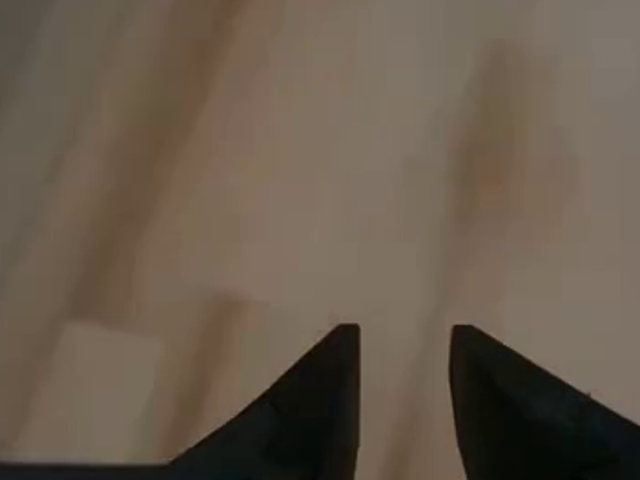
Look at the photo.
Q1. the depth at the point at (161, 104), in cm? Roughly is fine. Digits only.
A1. 26

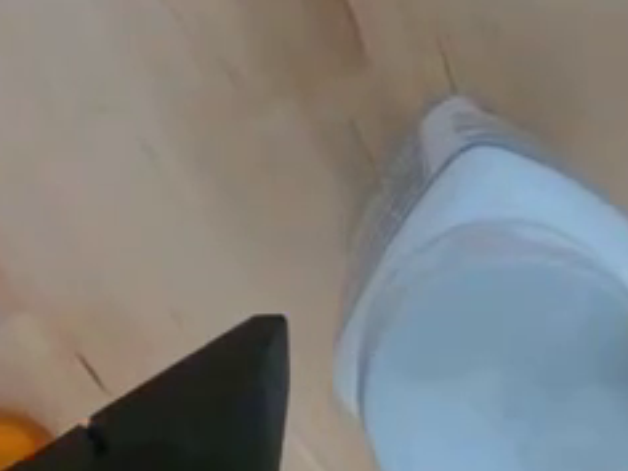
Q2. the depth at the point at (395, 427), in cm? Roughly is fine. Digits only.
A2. 11

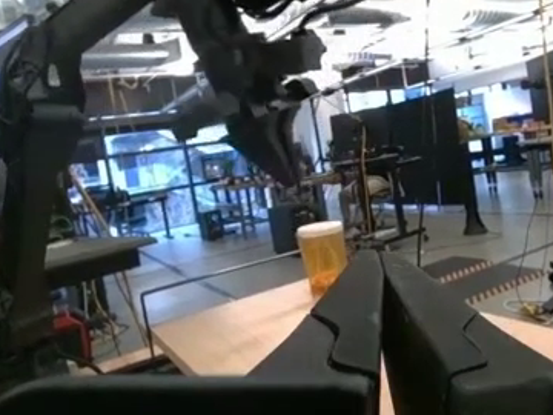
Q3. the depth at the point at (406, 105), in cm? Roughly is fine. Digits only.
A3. 449

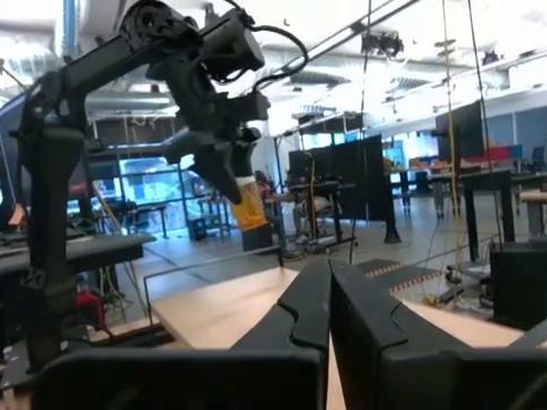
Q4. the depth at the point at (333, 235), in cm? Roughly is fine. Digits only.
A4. 477

